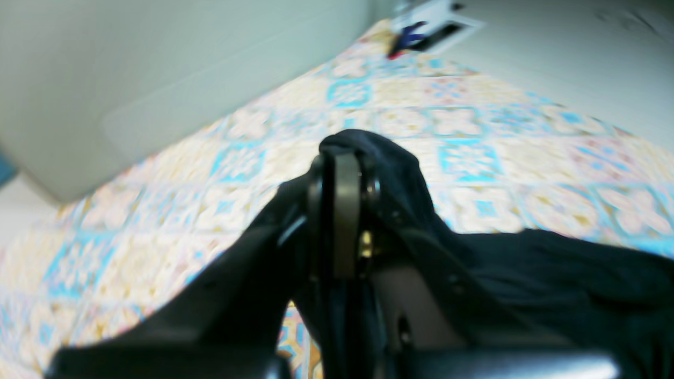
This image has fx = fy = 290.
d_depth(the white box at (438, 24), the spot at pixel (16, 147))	35.4 centimeters
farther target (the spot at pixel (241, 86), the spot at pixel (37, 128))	the spot at pixel (241, 86)
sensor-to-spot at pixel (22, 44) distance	34.7 centimeters
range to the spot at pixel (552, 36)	66.5 centimeters
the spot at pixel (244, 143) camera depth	51.1 centimeters
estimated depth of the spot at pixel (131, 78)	43.4 centimeters
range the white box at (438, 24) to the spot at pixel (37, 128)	82.6 centimeters
